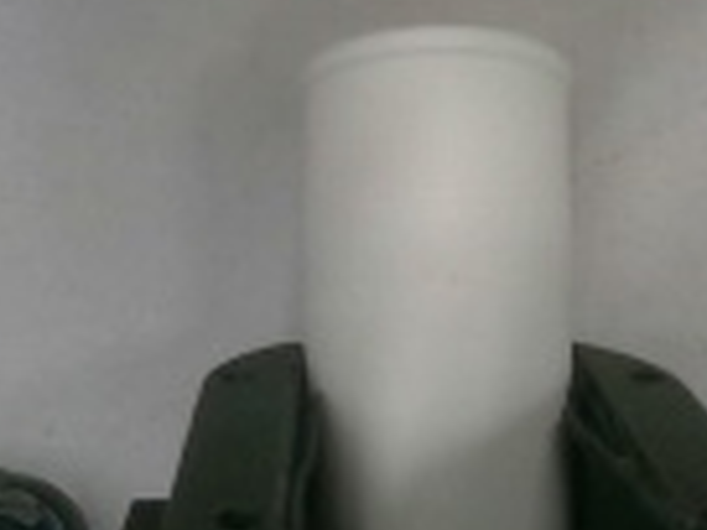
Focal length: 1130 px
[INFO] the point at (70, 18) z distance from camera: 11.9 centimeters
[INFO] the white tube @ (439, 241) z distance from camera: 8.0 centimeters
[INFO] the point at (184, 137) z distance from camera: 11.7 centimeters
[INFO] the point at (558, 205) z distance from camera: 8.8 centimeters
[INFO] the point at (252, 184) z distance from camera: 11.6 centimeters
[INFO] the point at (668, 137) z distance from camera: 12.0 centimeters
